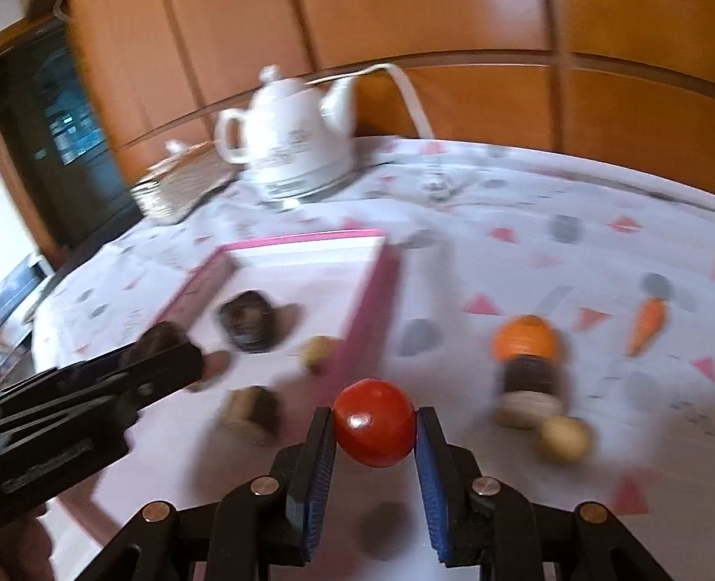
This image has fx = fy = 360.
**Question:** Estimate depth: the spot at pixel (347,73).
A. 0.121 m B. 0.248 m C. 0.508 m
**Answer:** C. 0.508 m

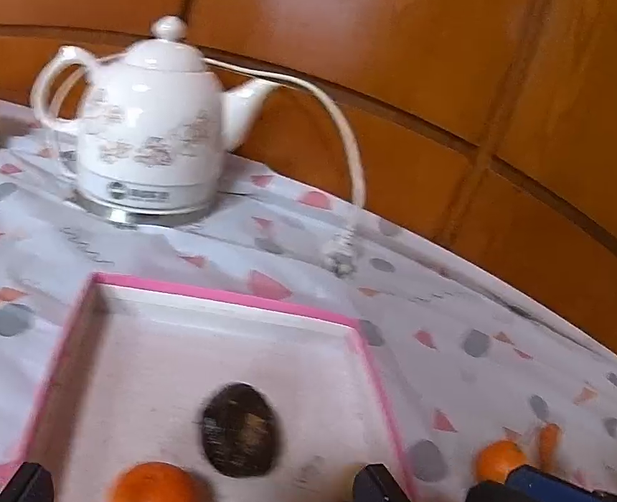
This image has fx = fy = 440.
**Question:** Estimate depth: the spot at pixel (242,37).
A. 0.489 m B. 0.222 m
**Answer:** A. 0.489 m

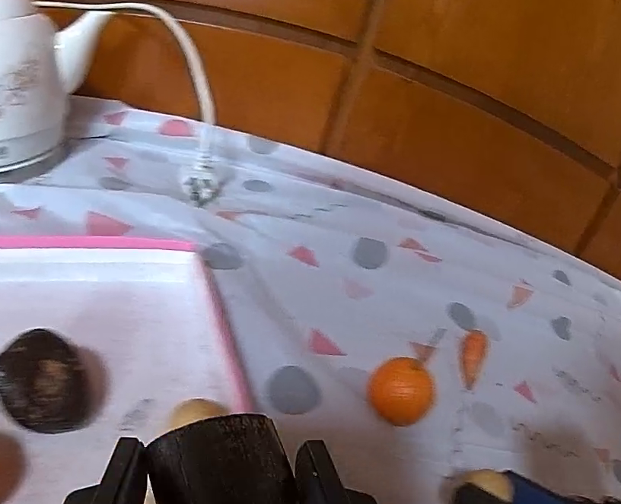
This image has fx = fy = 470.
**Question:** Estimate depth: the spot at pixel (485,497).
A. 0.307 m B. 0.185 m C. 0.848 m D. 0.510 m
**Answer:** B. 0.185 m

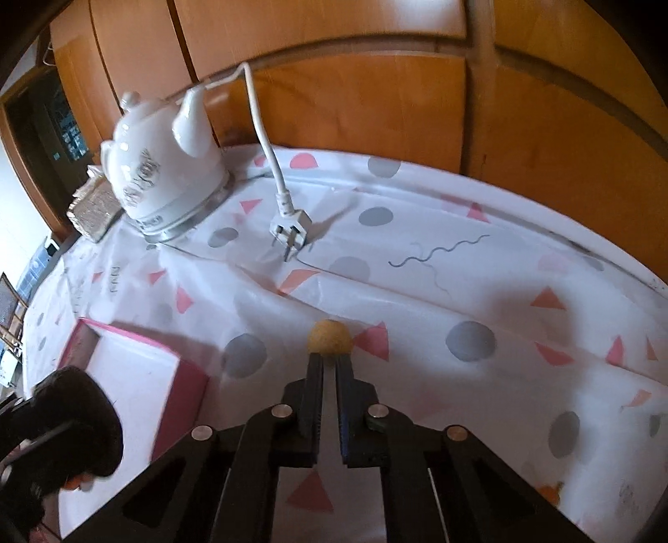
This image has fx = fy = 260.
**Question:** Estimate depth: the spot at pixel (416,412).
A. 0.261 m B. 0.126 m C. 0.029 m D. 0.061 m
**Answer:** B. 0.126 m

